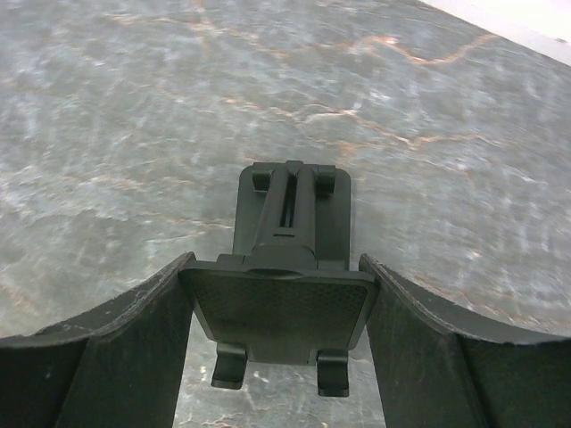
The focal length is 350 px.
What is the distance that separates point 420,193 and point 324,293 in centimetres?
13.4

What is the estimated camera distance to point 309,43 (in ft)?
0.83

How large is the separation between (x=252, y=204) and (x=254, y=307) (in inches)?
3.54

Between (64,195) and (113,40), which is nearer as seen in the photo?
(64,195)

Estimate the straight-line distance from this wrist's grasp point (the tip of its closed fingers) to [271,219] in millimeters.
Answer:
19

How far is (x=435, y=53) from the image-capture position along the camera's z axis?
0.825 feet

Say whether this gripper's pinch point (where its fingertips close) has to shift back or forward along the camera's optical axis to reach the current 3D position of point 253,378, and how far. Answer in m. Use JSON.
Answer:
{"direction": "forward", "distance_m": 0.053}

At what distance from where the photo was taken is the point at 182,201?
0.23 meters

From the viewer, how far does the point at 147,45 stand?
25.4 centimetres

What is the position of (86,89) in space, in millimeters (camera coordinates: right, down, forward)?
(-140, -89, 246)

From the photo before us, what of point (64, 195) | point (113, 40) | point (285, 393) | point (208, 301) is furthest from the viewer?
point (113, 40)

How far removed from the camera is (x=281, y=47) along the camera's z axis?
9.96 inches

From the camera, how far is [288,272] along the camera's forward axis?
0.12 meters

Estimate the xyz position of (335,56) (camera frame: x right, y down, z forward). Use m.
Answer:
(0.038, -0.114, 0.251)

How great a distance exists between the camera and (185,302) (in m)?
0.13

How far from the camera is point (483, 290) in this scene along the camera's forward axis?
21.3 centimetres

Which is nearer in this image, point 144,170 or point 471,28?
point 144,170

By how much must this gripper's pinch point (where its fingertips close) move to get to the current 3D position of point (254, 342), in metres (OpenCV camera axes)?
(-0.011, 0.037, 0.008)

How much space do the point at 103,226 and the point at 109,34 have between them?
0.15 meters

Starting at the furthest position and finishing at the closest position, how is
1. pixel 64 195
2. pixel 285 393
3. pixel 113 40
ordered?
pixel 113 40 → pixel 64 195 → pixel 285 393

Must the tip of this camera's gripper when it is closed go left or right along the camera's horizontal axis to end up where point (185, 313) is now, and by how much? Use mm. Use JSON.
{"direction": "left", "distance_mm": 34}

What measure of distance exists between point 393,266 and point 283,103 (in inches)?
5.18

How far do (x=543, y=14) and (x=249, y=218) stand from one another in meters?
0.27

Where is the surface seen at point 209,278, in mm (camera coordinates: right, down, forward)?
(-27, 23, 124)

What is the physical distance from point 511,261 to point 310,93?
0.17 meters

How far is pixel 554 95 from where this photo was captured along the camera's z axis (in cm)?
24.4
